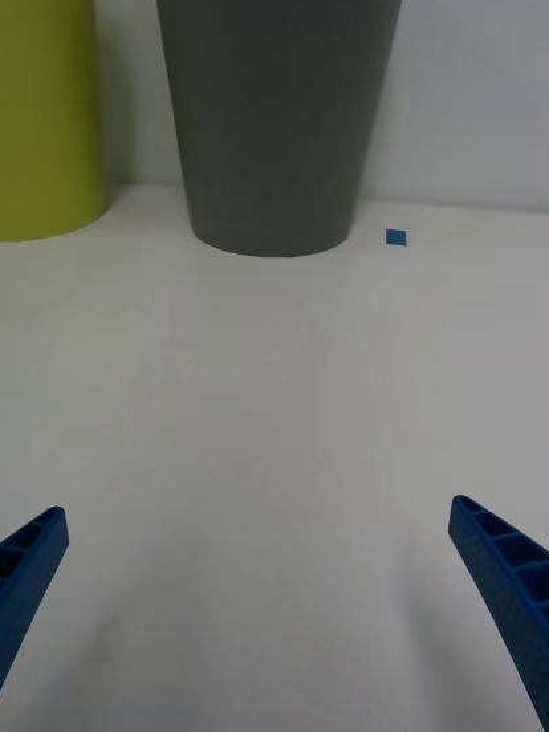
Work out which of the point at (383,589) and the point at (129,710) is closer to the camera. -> the point at (129,710)
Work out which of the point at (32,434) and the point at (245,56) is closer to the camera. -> the point at (32,434)
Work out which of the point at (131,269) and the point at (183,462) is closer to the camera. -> the point at (183,462)
